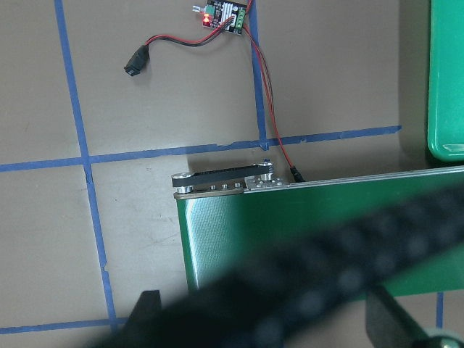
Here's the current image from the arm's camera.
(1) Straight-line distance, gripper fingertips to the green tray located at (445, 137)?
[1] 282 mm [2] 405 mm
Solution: 2
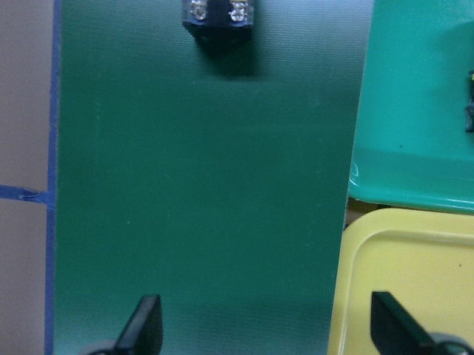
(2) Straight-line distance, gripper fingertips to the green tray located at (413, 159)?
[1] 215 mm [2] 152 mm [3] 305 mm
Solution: 2
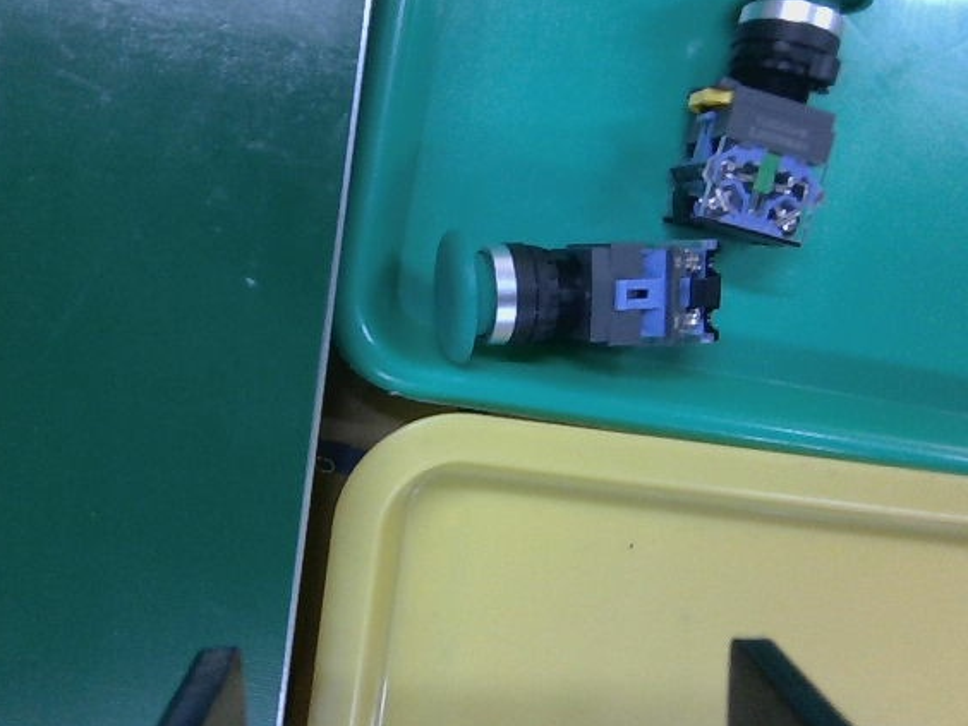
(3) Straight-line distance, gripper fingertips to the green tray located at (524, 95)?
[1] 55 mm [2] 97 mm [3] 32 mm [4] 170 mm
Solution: 4
